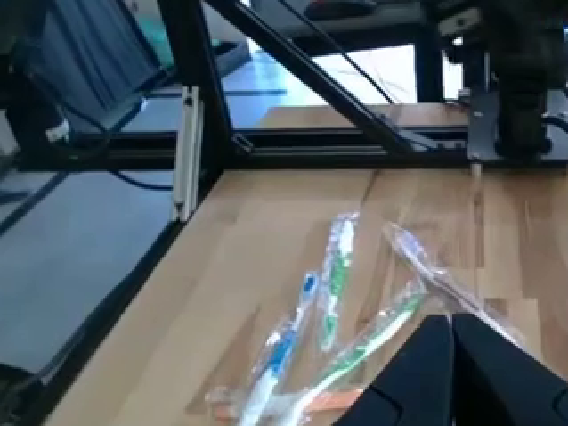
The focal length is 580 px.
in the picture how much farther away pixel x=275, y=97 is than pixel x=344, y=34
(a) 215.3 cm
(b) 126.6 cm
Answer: a
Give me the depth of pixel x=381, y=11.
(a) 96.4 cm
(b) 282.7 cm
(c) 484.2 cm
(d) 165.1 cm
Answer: a
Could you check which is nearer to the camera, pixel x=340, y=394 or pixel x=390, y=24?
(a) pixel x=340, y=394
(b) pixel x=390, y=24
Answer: a
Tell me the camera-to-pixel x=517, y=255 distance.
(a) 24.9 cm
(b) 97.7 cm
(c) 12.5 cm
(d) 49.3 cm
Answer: d
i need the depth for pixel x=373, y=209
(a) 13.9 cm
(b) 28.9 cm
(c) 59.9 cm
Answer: c
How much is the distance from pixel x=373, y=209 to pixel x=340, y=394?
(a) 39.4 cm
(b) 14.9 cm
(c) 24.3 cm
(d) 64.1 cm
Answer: c
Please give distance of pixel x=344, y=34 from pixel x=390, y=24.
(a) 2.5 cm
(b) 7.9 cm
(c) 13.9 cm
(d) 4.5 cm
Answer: b
